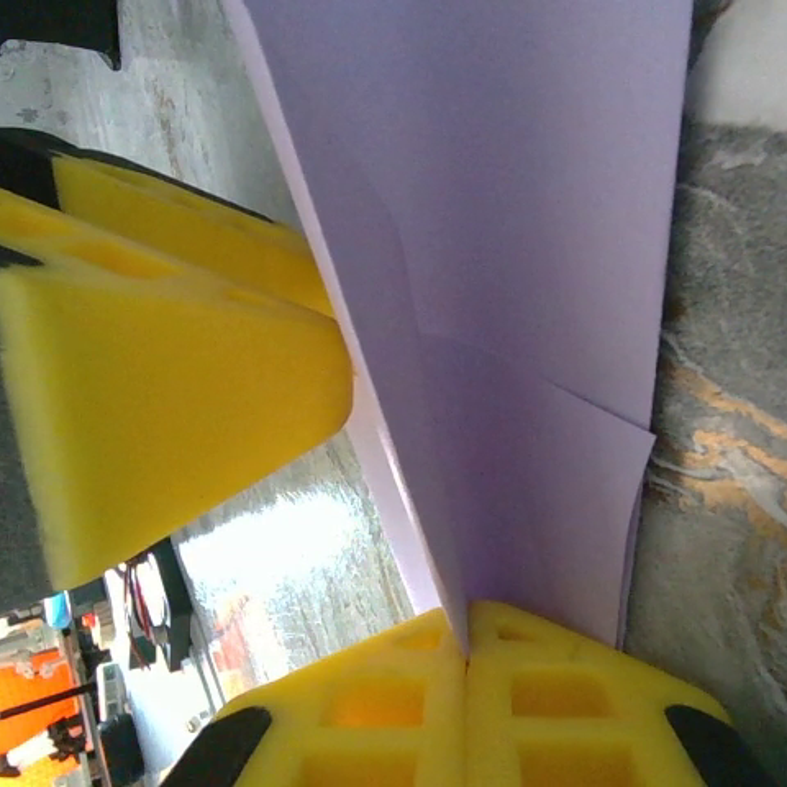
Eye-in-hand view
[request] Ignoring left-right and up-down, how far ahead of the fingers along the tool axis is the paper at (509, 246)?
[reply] 0.4 inches
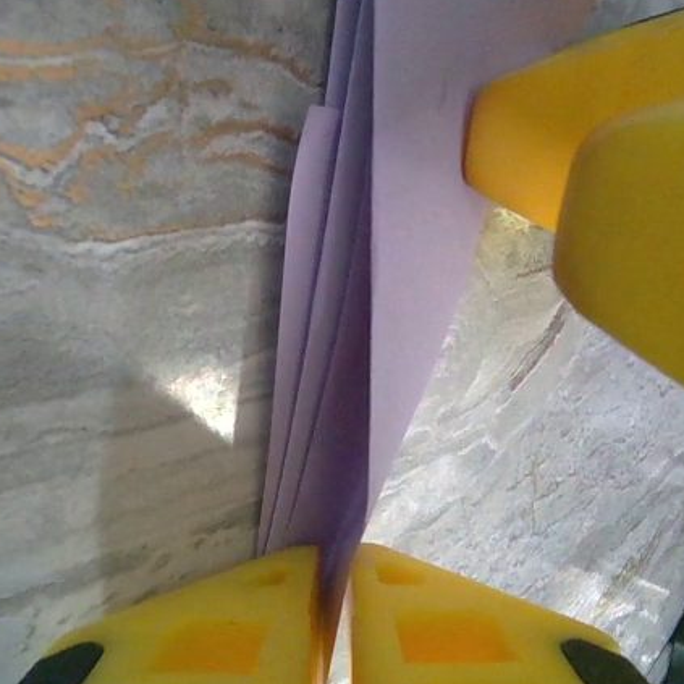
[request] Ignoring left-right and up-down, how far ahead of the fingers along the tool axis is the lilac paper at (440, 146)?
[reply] 1.0 inches
